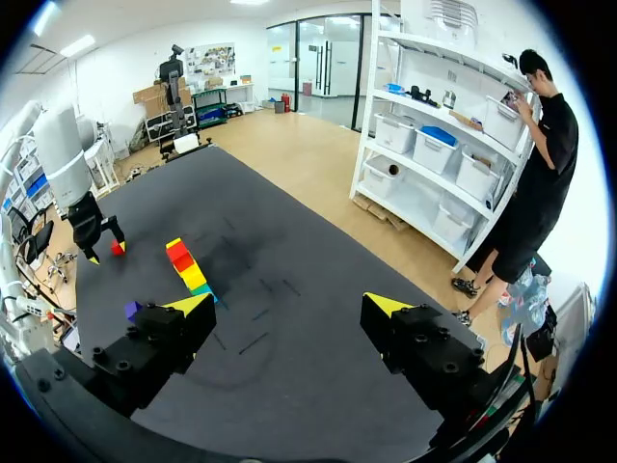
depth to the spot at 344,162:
221 centimeters
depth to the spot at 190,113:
232 centimeters
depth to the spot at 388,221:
153 centimeters
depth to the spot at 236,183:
60 centimeters
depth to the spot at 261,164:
213 centimeters
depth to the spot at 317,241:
44 centimeters
